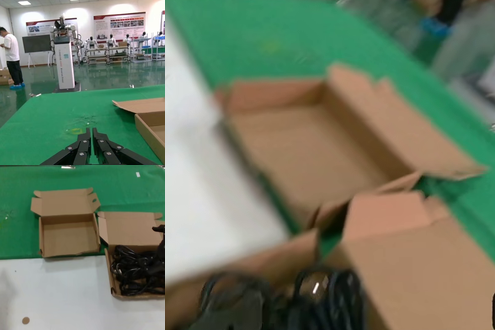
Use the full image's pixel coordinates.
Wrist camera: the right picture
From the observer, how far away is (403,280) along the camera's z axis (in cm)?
36.6

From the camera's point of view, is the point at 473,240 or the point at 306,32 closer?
the point at 473,240

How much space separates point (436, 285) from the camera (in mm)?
384

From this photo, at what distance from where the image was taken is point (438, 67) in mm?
3333

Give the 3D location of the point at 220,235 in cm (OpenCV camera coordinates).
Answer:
(-12.0, 7.7, 36.9)

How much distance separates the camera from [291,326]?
0.276m

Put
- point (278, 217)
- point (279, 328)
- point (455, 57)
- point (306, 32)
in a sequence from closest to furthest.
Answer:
point (279, 328) < point (278, 217) < point (306, 32) < point (455, 57)

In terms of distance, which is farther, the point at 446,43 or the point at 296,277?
the point at 446,43

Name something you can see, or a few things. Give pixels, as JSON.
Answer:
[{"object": "cords", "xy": [325, 304]}]

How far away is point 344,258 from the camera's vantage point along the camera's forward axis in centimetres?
34.6

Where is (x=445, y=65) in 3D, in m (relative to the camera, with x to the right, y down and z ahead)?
(1.234, -1.064, 3.428)

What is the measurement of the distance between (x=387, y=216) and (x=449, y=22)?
429.3 cm

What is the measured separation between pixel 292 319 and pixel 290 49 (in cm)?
60.1

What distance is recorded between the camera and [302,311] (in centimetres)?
28.8

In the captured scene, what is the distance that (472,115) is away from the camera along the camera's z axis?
0.782 meters

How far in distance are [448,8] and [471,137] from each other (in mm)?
3891

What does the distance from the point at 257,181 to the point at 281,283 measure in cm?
14.9

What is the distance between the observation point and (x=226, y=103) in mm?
490
